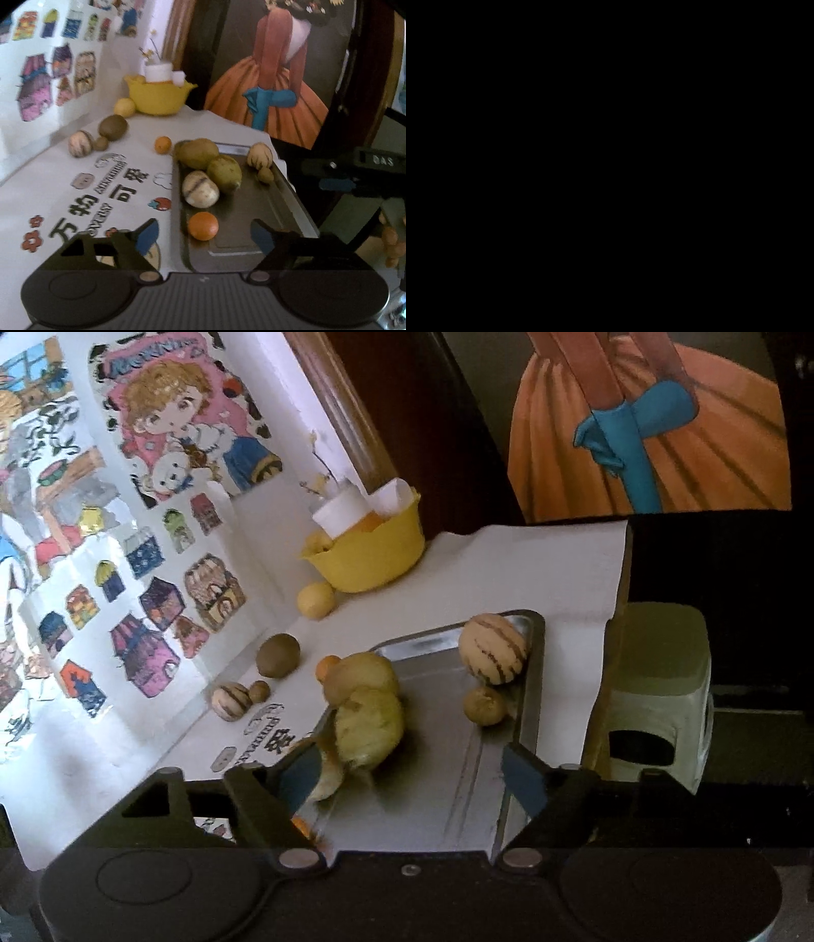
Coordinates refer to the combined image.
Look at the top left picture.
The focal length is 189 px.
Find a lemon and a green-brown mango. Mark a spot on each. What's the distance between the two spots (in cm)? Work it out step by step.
Lemon: at (124, 107), depth ≈ 44.6 cm
Green-brown mango: at (224, 173), depth ≈ 26.7 cm
Offset across the image ≈ 30.1 cm
Depth offset = 44.6 - 26.7 = 17.9 cm
Straight-line distance = √(offset across the image² + depth offset²) = √(30.1² + 17.9²) = 35.0 cm
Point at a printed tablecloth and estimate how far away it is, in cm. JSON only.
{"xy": [75, 182], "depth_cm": 23.6}
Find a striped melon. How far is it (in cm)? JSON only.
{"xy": [80, 147], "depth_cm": 27.2}
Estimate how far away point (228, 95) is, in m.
0.816
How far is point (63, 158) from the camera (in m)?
0.270
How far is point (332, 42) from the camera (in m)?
0.568
